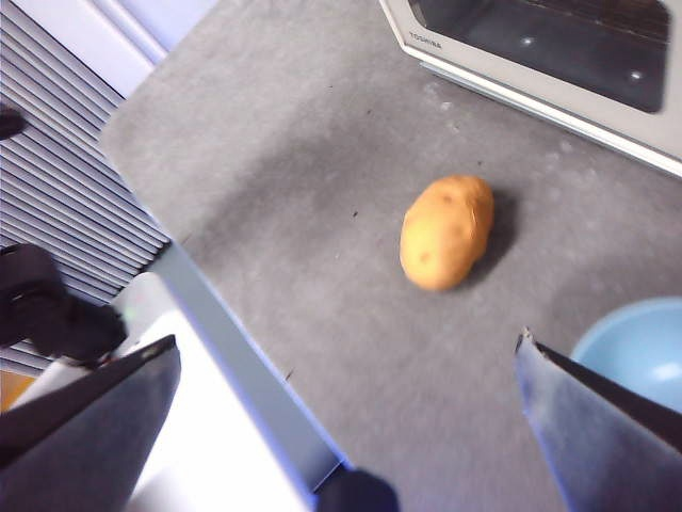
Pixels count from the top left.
- teleop here, will the potato fit between the pads at 3.1 cm open? Return a boolean.
- False
- Measure the straight-line distance from the bowl @ (640,347) to the oven @ (555,43).
- Approximately 20.2 cm
- The potato or the bowl: which one is nearer the camera?
- The bowl
